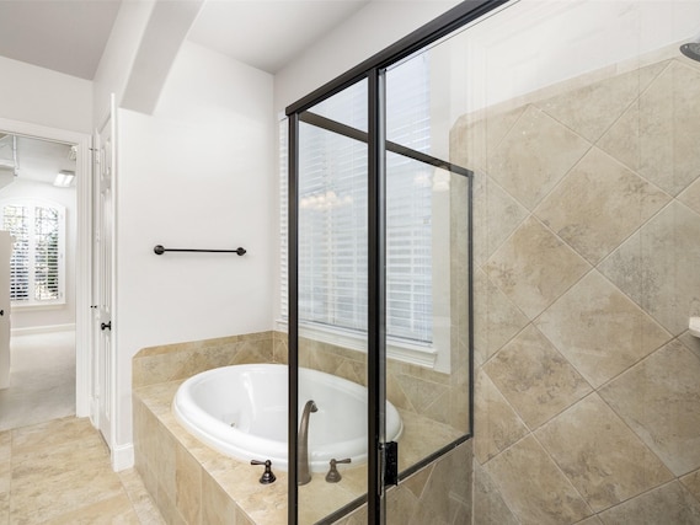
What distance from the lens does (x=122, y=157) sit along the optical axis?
2405 millimetres

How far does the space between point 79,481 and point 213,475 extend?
134cm

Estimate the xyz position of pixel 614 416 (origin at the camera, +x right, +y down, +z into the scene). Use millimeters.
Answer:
(696, 404, 964)

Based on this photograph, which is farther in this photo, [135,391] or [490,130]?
[135,391]

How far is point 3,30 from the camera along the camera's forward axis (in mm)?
2502

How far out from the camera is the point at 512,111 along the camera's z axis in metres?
1.09

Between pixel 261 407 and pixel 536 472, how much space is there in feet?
5.91

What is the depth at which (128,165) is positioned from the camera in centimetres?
243

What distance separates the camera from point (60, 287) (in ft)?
23.6

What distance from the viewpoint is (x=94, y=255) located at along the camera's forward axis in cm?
305

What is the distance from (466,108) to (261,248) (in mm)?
2202

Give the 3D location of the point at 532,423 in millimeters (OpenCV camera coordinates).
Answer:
(572, 505, 1161)

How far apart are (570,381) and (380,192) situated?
2.53 ft

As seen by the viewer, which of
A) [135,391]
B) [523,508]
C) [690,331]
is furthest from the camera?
[135,391]

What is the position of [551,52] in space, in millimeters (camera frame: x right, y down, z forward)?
(548, -570, 1001)

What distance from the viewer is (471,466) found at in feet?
4.07

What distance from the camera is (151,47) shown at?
1972 millimetres

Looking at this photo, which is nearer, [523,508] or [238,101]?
[523,508]

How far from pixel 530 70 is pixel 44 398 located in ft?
14.5

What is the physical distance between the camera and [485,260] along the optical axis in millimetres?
1205

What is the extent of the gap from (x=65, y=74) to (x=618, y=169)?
380 centimetres

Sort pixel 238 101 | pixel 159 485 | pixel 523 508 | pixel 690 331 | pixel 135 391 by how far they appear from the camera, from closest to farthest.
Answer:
pixel 690 331 → pixel 523 508 → pixel 159 485 → pixel 135 391 → pixel 238 101

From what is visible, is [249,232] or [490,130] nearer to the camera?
[490,130]
